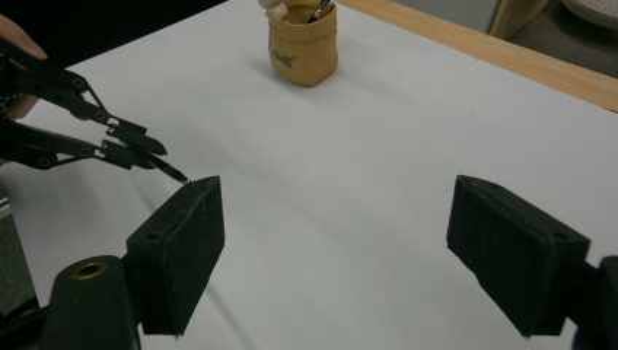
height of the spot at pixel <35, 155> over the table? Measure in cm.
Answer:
Its height is 10.1 cm.
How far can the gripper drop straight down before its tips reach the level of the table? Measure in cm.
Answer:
The drop is 13.8 cm.
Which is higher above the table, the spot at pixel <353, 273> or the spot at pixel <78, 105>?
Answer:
The spot at pixel <78, 105> is higher.
